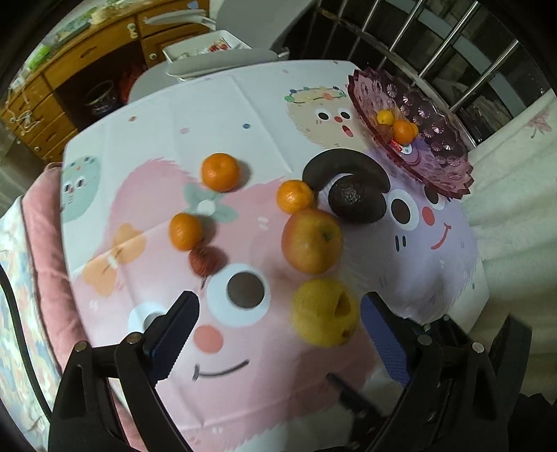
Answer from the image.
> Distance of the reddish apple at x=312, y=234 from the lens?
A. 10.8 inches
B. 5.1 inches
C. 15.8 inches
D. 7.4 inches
D.
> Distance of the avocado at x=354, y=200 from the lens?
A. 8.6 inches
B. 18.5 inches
A.
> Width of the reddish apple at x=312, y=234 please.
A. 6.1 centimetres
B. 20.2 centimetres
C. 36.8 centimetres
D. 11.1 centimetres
A.
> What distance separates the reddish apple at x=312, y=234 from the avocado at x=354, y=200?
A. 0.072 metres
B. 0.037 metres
A.
